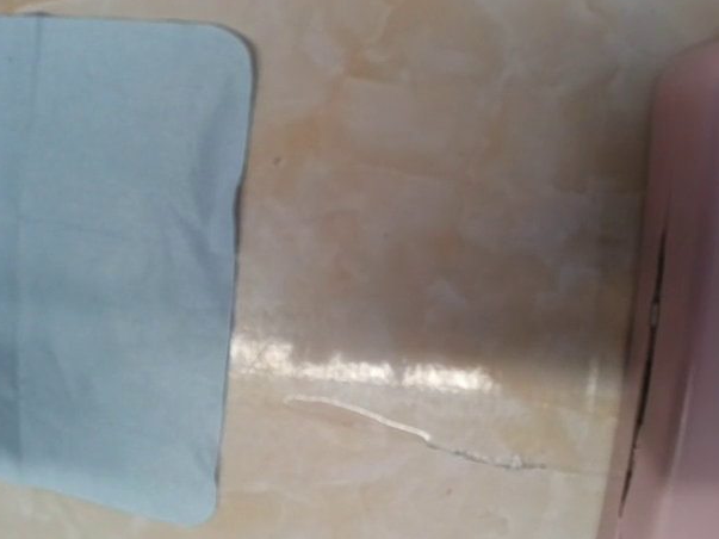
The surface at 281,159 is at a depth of 14.5 cm.
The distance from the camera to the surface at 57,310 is 15.6 cm.
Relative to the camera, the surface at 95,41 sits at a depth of 13.9 cm.
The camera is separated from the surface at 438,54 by 13.7 cm.
